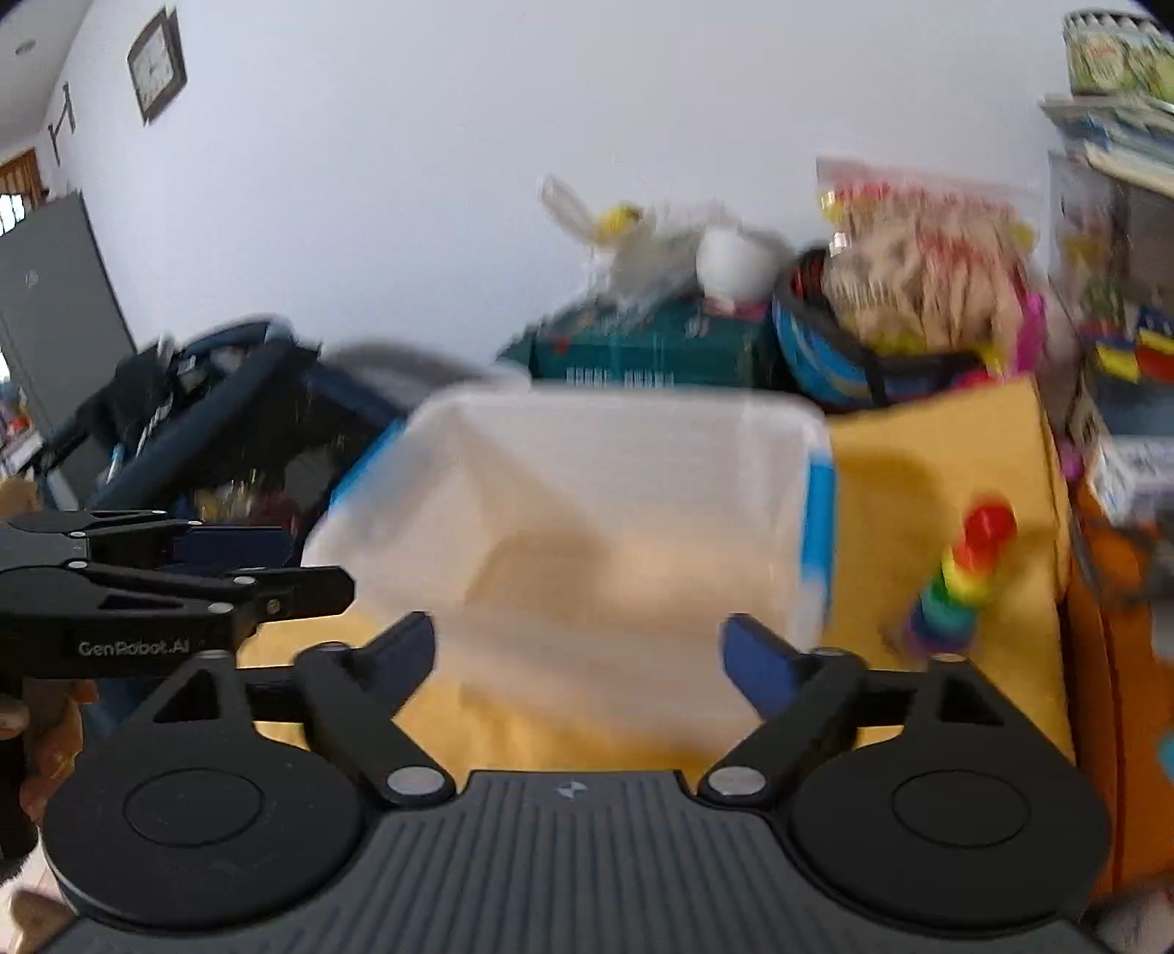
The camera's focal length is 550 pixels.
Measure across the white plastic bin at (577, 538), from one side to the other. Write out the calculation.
Real size ≈ 17.9 cm
Opposite edges: (557, 713), (580, 390)
Apparent size = √((580 − 557)² + (713 − 390)²) = 324 px
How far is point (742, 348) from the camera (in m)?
0.43
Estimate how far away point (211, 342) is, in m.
0.80
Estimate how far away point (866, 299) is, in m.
0.38
